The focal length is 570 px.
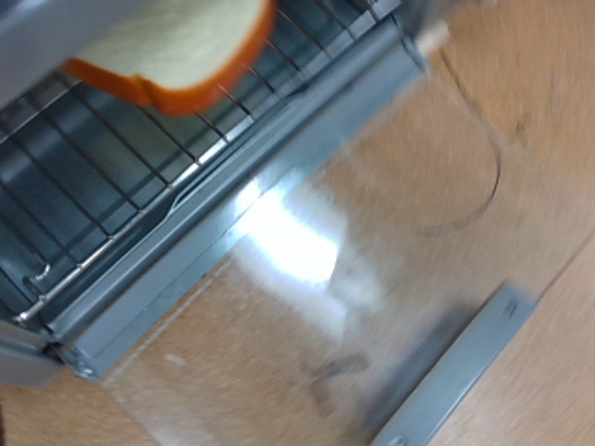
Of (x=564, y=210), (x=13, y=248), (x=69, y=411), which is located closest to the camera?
(x=13, y=248)

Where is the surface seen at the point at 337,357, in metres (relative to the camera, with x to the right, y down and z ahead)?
(0.020, 0.091, 0.380)

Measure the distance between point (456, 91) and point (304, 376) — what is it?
0.816 feet

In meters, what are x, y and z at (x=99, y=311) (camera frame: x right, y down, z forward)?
(-0.112, 0.048, 0.309)

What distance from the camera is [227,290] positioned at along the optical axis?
0.392 m

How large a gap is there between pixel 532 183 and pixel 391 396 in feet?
0.626

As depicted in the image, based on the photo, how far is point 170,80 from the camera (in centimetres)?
26.9

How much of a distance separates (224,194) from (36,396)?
0.183m

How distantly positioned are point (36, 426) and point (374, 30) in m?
0.324

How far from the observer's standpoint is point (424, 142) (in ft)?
1.426

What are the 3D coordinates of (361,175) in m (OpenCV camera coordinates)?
(0.041, -0.035, 0.423)

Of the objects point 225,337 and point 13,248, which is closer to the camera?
point 13,248

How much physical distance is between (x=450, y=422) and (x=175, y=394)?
179 millimetres

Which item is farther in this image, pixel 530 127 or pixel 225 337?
pixel 530 127

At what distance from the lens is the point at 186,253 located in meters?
0.326

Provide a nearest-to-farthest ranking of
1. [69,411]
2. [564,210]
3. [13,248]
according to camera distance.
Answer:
[13,248], [69,411], [564,210]

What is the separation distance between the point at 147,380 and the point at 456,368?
19.5 cm

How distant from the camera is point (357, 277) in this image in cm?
39.8

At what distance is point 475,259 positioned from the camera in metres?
0.406

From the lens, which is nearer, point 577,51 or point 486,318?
point 486,318

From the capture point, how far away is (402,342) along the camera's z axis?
1.263ft

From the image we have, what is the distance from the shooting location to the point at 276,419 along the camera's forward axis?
1.204 ft

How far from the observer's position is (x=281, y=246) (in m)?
0.403
